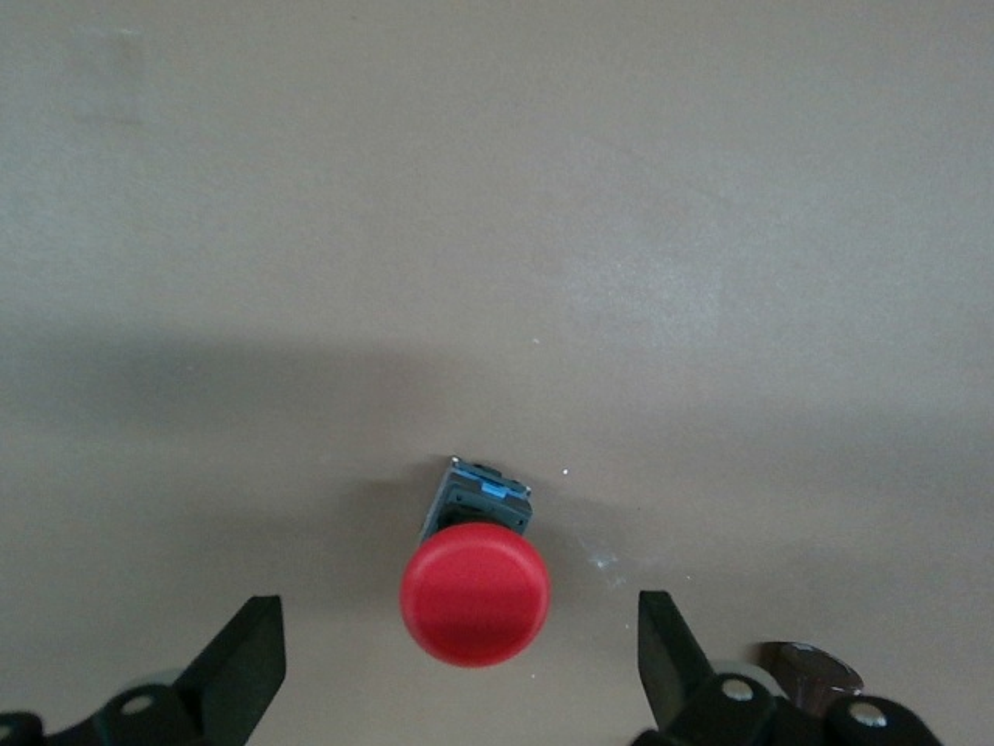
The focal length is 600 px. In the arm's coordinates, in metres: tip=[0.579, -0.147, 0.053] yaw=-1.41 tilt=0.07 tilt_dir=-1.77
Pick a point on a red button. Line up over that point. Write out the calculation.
Red button: at (474, 589)
Spot straight below the gripper: (464, 607)
Offset right in the image ≈ 0.003 m
Offset up in the image ≈ 0.007 m
Image right, in the arm's axes = (cos(yaw), sin(yaw)) = (cos(-1.41), sin(-1.41)) = (0.160, -0.987)
Image up, in the arm's axes = (-sin(yaw), cos(yaw)) = (0.987, 0.160)
Move = offset right · image right + offset up · image up = 0.003 · (0.160, -0.987) + 0.007 · (0.987, 0.160) = (0.007, -0.002) m
Target = tip + move = (0.579, -0.147) + (0.007, -0.002) = (0.586, -0.149) m
Distance to move = √(0.007² + (-0.002)²) = 0.007 m
Already lined up (within 0.02 m)? 0.007 < 0.02, so yes
